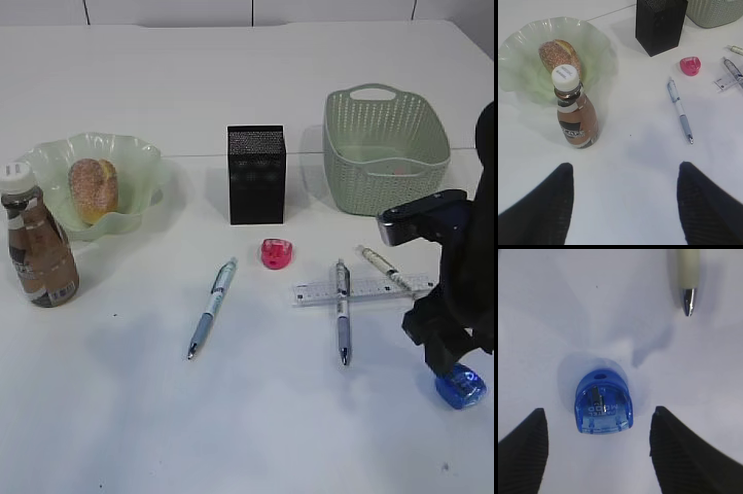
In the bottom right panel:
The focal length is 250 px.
**what's the forward distance to the blue pencil sharpener @ (x=602, y=401) from the fingertips along the tool axis
Give it in inches. Round it. Don't use digits.**
one inch

